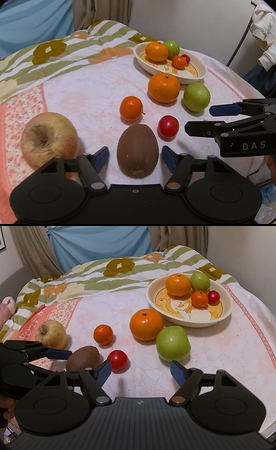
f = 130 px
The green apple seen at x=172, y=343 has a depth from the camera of 7 inches.
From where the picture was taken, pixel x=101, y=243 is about 46 inches away.
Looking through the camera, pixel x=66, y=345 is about 10 inches away.
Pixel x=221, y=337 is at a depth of 8 inches.
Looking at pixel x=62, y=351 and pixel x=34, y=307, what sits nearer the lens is pixel x=62, y=351.
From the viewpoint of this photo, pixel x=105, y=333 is 9 inches away.
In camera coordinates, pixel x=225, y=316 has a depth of 8 inches.
